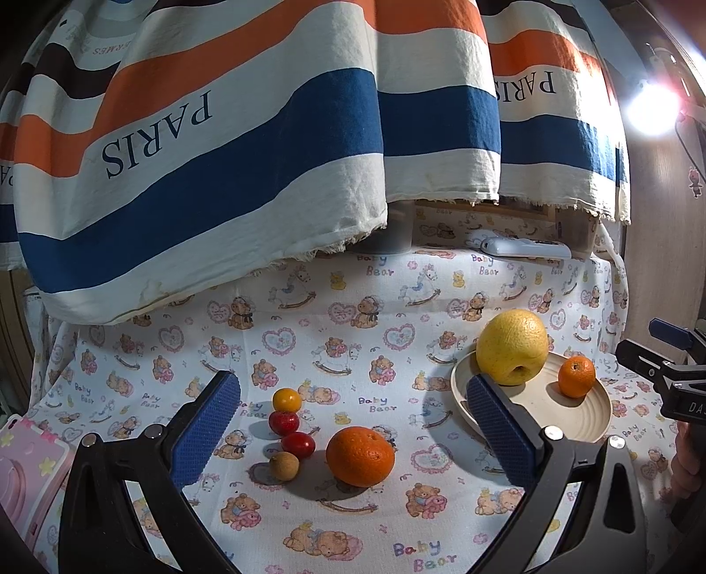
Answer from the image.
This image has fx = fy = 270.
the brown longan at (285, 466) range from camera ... 0.167 m.
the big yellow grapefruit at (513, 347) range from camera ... 0.237 m.
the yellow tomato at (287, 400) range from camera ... 0.240 m.
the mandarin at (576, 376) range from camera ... 0.212 m.
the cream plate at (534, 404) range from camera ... 0.227 m.
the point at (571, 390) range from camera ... 0.215 m.
